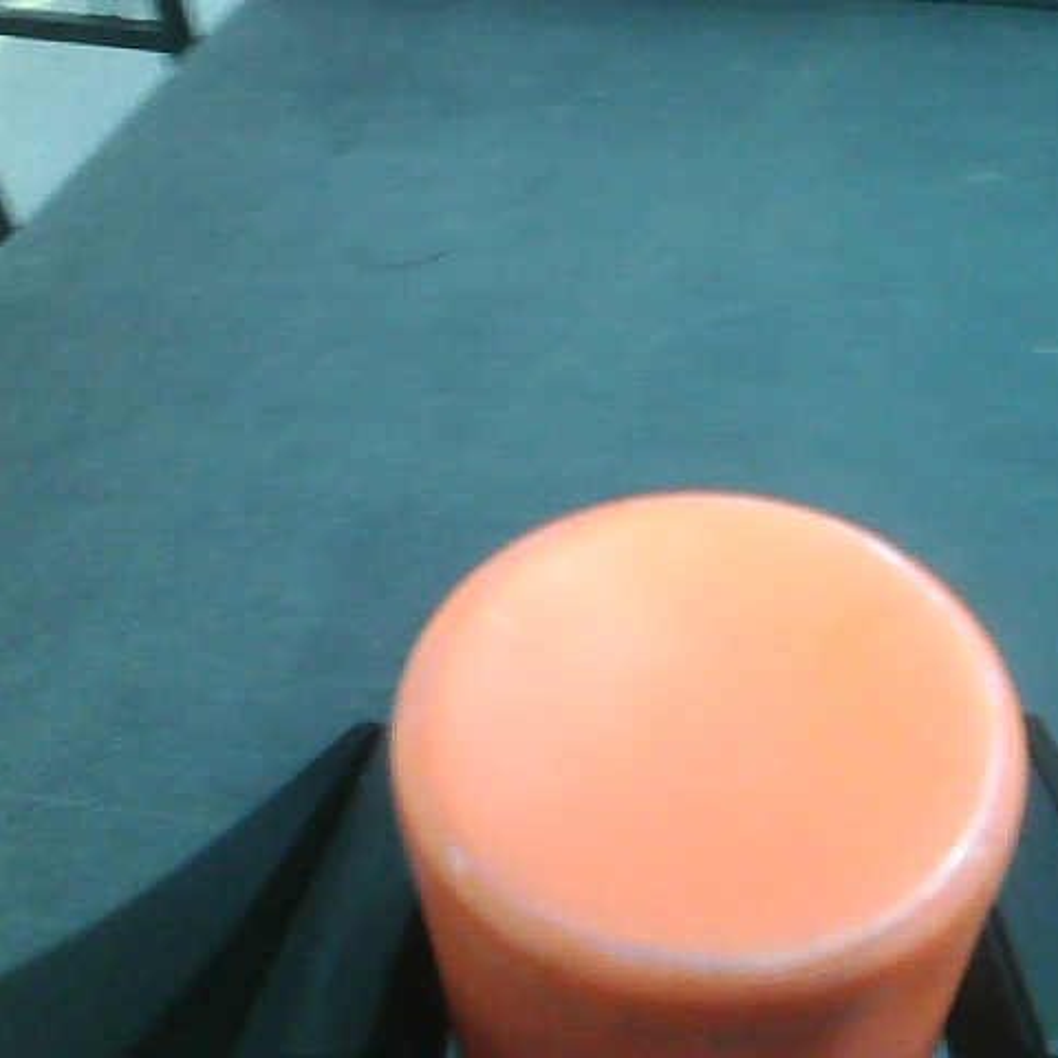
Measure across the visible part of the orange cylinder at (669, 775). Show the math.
Physical size ≈ 4.4 cm
Edge pixels: (393, 775), (1023, 775)
Size in pixels = 1023 - 393 = 630 px
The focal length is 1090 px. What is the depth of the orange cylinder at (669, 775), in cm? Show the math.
Depth = focal length × physical size / size in pixels = 1090 × 4.4 / 630 = 7.6 cm
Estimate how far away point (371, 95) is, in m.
0.551
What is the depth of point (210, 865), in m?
0.084
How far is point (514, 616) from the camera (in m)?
0.087
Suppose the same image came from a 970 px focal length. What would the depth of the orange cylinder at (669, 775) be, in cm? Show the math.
Depth = focal length × physical size / size in pixels = 970 × 4.4 / 630 = 6.8 cm
